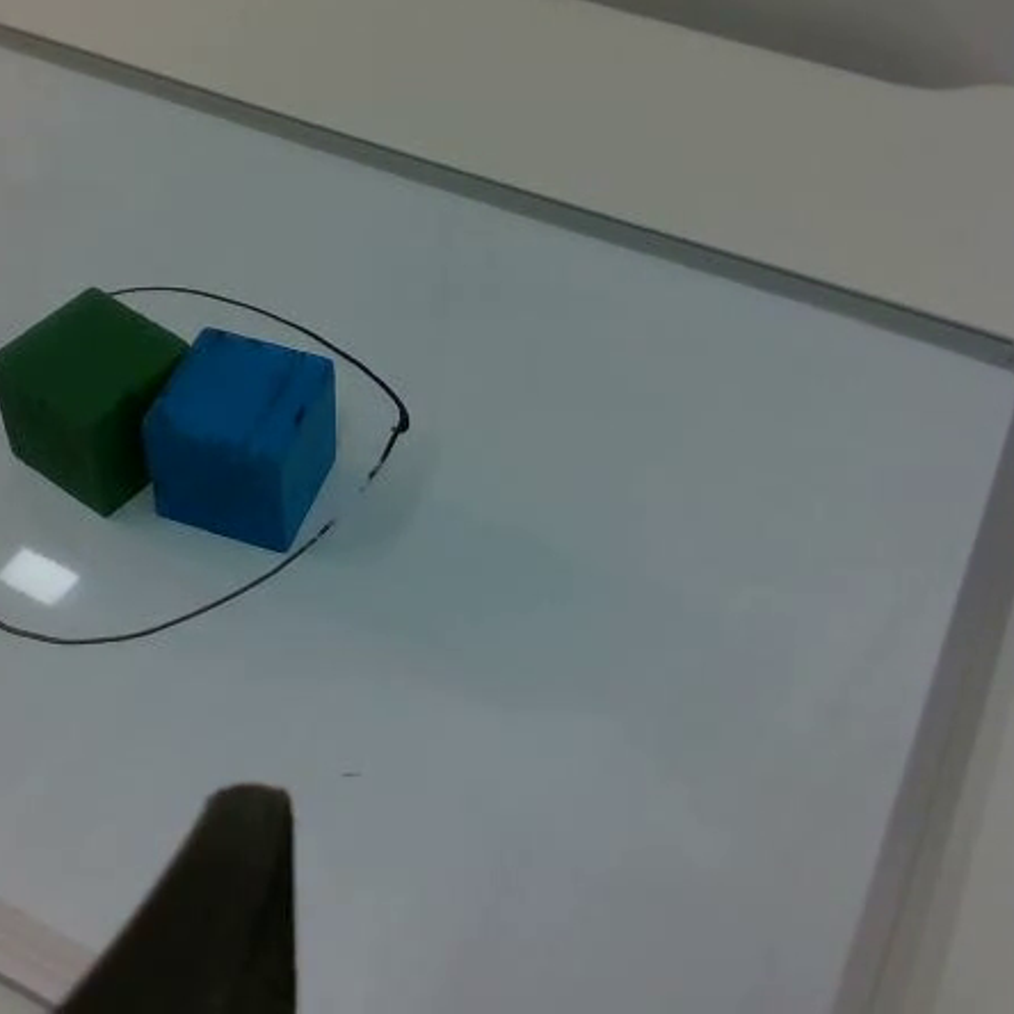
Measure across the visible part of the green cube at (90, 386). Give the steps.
Actual span ≈ 6.5 cm
Edges: (36, 469), (138, 315)
Apparent span = √((138 − 36)² + (469 − 315)²) = 185 px
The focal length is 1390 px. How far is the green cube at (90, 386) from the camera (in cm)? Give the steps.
Distance from the camera = focal length × actual span ÷ apparent span = 1390 × 6.5 ÷ 185 = 48.8 cm
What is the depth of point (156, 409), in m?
0.449
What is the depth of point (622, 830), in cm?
40.7
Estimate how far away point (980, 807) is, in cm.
41.4
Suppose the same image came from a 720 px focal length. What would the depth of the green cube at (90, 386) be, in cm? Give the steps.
Distance from the camera = focal length × actual span ÷ apparent span = 720 × 6.5 ÷ 185 = 25.3 cm
